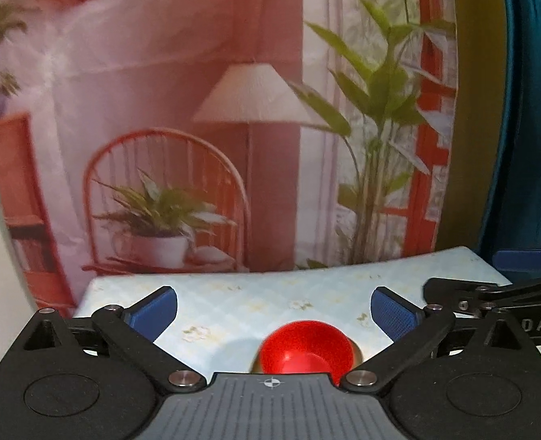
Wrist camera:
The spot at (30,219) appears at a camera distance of 65.2 cm.
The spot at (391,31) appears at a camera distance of 53.8 cm.
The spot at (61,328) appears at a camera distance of 7.2 cm.
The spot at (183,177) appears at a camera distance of 65.2 cm.
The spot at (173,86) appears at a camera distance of 56.5 cm.
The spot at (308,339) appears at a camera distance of 41.2 cm.
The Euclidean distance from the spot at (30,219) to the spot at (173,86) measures 55.8 cm.
